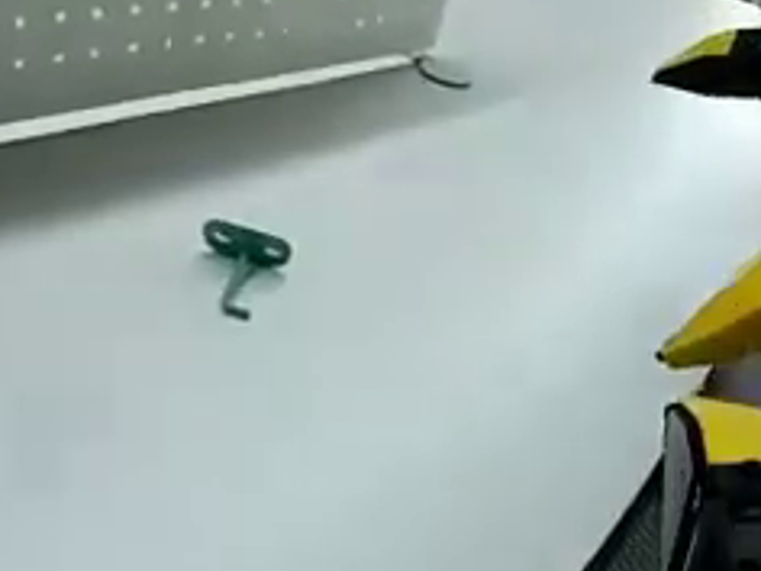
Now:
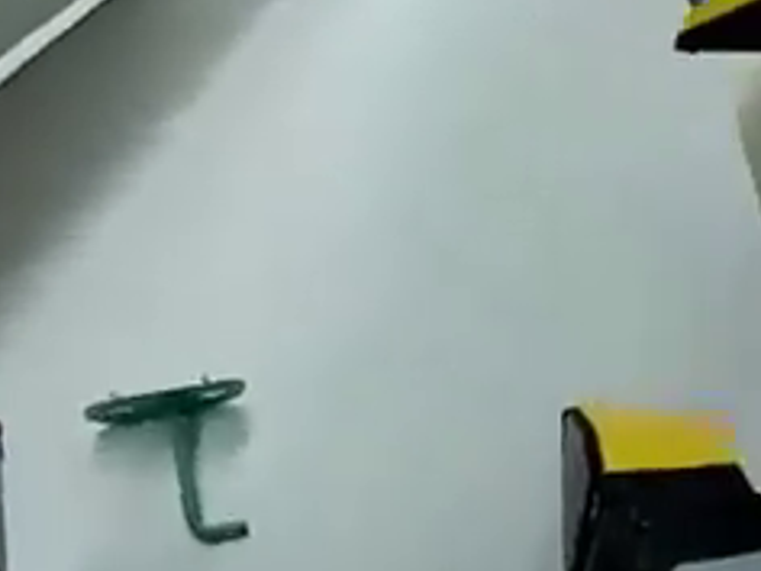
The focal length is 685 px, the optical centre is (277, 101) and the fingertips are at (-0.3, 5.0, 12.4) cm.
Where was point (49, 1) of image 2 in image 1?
[266, 67]
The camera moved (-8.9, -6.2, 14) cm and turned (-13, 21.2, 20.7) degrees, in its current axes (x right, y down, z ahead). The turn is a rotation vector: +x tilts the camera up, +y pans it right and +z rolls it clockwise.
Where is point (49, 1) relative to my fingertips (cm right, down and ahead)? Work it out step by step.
In image 1: (266, 67)
Lens distortion: too large to triangulate
Depth ≈ 33.0 cm
Right of the camera ≈ -11.5 cm
Down from the camera ≈ -5.1 cm
Offset = (right, down, depth) − fingertips = (-11.5, -5.1, 33.0) − (-0.3, 5.0, 12.4) = (-11.2, -10.1, 20.6) cm
Would closing now pinch that exact spot? no
